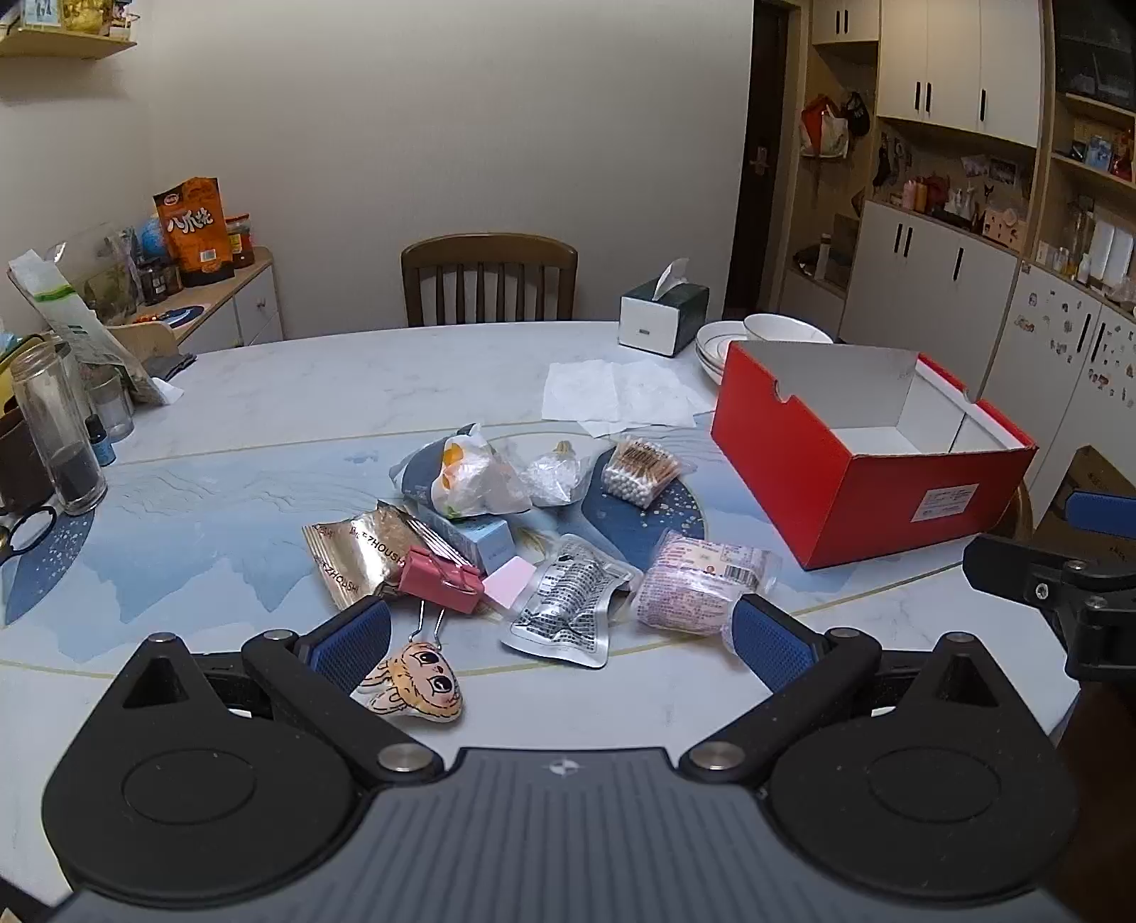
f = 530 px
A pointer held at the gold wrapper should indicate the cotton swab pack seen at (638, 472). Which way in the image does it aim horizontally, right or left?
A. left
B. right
B
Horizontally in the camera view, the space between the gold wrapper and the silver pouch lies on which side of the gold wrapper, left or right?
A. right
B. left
A
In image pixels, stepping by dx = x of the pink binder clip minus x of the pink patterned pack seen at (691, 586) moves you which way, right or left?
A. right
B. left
B
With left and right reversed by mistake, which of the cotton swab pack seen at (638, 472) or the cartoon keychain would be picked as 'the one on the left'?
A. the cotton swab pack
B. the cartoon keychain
A
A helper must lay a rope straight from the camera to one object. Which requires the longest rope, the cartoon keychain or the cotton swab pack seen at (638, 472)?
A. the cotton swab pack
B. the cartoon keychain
A
